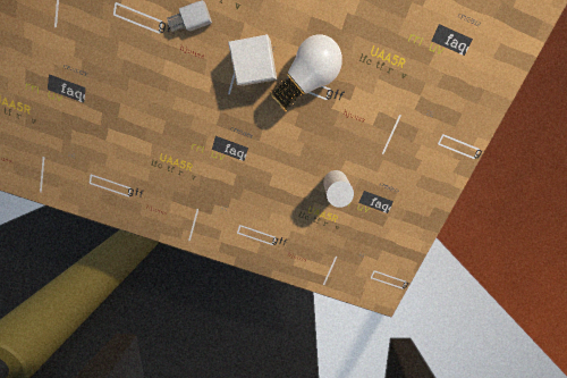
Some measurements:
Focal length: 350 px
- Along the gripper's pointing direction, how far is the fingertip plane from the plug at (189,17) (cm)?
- 28.4 cm.
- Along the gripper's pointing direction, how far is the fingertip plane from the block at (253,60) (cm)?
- 26.2 cm.
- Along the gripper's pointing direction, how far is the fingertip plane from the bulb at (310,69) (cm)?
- 25.7 cm.
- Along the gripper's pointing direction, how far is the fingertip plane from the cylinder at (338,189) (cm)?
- 24.7 cm.
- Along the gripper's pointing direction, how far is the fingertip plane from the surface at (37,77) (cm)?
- 30.1 cm.
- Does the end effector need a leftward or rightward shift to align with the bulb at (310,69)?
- Right.
